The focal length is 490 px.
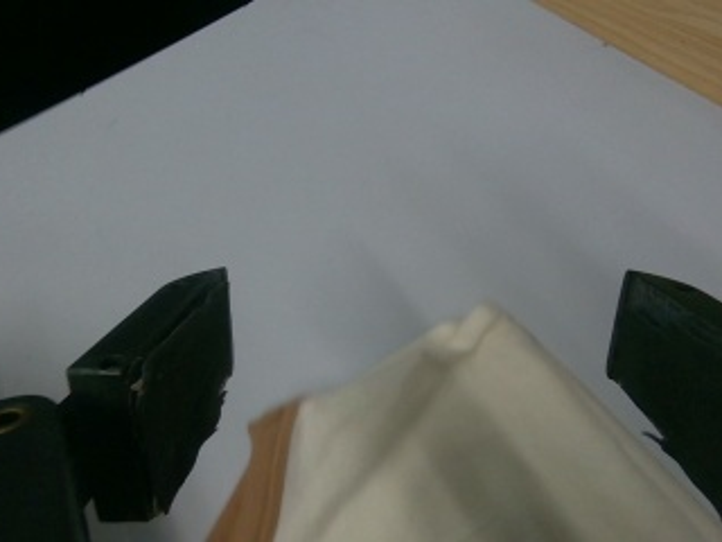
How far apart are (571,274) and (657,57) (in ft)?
0.528

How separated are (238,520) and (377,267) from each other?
0.339 feet

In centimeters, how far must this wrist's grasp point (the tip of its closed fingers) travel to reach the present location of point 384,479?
7.5

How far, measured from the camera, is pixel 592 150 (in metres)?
0.209

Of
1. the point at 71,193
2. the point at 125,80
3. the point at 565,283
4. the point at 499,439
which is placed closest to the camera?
the point at 499,439

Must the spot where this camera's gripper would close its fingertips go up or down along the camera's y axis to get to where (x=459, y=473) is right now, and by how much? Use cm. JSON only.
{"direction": "down", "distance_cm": 5.7}

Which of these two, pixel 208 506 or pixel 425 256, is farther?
pixel 425 256

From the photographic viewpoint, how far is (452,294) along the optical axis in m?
0.187

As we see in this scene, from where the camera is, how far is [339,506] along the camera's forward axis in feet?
0.509

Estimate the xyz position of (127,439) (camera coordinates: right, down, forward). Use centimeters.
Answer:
(-3.0, 2.2, 6.3)

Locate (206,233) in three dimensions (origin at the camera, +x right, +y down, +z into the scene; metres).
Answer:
(-0.073, -0.018, 0.232)

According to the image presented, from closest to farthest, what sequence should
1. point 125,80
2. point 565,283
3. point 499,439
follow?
point 499,439
point 565,283
point 125,80

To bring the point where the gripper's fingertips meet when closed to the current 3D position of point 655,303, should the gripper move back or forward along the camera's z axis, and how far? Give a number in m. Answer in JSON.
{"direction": "back", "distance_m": 0.030}

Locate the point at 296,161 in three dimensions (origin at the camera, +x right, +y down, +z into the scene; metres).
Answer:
(-0.032, -0.054, 0.245)

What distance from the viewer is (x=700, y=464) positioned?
72 millimetres

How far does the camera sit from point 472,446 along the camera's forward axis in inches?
6.15

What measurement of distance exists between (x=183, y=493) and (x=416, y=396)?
86 millimetres

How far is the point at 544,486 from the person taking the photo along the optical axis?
0.146 meters

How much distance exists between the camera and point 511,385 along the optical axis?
164 mm

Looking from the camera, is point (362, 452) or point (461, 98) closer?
point (362, 452)

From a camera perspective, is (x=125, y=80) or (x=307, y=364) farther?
(x=125, y=80)

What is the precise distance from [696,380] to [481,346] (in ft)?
0.331

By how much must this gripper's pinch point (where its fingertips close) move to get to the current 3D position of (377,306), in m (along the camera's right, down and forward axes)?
(-0.005, 0.007, 0.079)

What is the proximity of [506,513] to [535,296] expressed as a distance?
0.245ft

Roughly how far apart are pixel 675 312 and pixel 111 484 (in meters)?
0.087

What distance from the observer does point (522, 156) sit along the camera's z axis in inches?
8.50

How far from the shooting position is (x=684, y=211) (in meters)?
0.184
